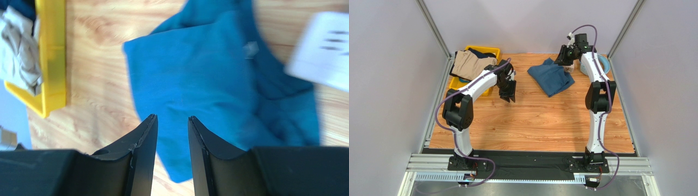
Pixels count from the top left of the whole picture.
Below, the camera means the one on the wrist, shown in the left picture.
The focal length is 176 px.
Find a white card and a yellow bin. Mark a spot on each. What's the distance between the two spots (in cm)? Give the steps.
White card: at (323, 49), depth ≈ 14.9 cm
Yellow bin: at (51, 61), depth ≈ 42.2 cm
Difference in the image plane ≈ 42.5 cm
Depth difference = 42.2 - 14.9 = 27.3 cm
Distance = √(difference in the image plane² + depth difference²) = √(42.5² + 27.3²) = 50.5 cm
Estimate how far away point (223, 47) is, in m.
0.222
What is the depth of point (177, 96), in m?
0.276
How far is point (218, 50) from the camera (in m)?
0.228
